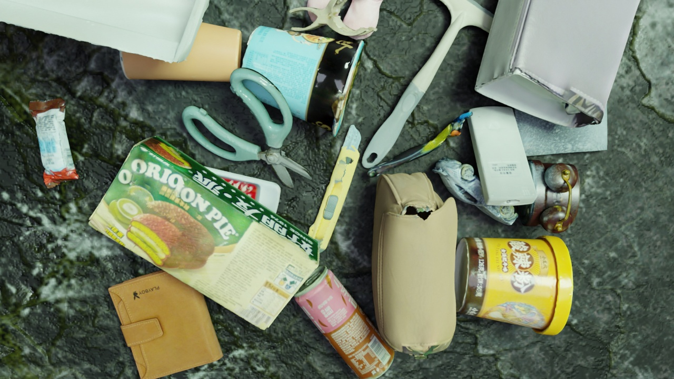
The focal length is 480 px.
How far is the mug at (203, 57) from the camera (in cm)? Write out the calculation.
Opposite edges: (119, 52), (241, 55)
Actual size across the line of sight ≈ 13.8 cm
Size in the image = √((241 − 119)² + (55 − 52)²) = 122 px
Depth = focal length × actual size ÷ size in the image = 480 × 13.8 ÷ 122 = 54.3 cm
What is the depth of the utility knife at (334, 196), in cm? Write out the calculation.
Opposite edges: (359, 131), (317, 240)
Actual size across the line of sight ≈ 14.7 cm
Size in the image = √((359 − 317)² + (240 − 131)²) = 117 px
Depth = focal length × actual size ÷ size in the image = 480 × 14.7 ÷ 117 = 60.3 cm
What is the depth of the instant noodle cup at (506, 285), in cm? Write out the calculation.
Opposite edges: (455, 285), (573, 285)
Actual size across the line of sight ≈ 14.4 cm
Size in the image = 573 − 455 = 118 px
Depth = focal length × actual size ÷ size in the image = 480 × 14.4 ÷ 118 = 58.6 cm
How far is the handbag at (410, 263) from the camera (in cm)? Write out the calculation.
Opposite edges: (415, 173), (413, 355)
Actual size across the line of sight ≈ 21.0 cm
Size in the image = √((415 − 413)² + (355 − 173)²) = 182 px
Depth = focal length × actual size ÷ size in the image = 480 × 21.0 ÷ 182 = 55.4 cm
